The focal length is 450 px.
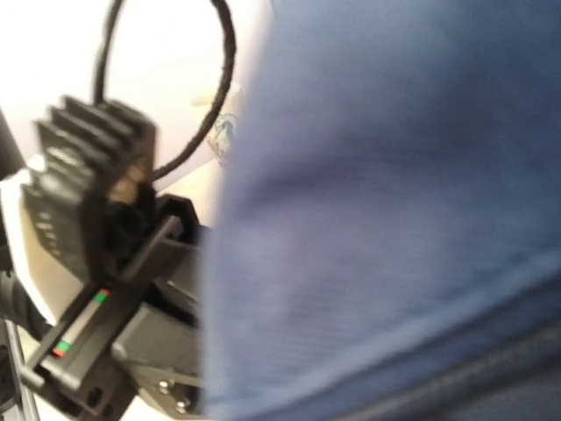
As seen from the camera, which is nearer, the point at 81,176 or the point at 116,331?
the point at 81,176

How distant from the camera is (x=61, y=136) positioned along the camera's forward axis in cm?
10.1

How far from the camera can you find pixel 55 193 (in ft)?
0.329

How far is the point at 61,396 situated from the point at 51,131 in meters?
0.096

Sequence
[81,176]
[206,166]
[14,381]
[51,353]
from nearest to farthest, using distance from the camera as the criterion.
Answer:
[81,176], [51,353], [14,381], [206,166]

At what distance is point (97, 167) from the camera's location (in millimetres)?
104

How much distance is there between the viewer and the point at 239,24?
0.829 metres

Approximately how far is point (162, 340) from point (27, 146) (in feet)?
2.283

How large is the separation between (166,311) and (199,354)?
0.079ft

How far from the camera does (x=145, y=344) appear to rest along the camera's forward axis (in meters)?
0.147

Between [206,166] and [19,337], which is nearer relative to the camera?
[19,337]

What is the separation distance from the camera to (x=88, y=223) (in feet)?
0.375

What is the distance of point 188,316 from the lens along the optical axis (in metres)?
0.156

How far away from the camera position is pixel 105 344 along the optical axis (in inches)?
5.72

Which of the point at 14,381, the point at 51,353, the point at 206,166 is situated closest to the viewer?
the point at 51,353

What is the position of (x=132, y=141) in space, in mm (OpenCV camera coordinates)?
(-38, -20, 115)

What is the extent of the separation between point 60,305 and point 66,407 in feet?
0.122

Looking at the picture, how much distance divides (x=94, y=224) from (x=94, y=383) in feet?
0.208

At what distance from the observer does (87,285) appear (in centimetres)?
15.7

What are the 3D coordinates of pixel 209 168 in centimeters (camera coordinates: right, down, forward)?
(-12.3, -9.0, 84.3)

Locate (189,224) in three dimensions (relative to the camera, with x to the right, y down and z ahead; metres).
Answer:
(-0.037, 0.004, 0.195)

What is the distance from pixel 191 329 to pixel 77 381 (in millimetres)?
43
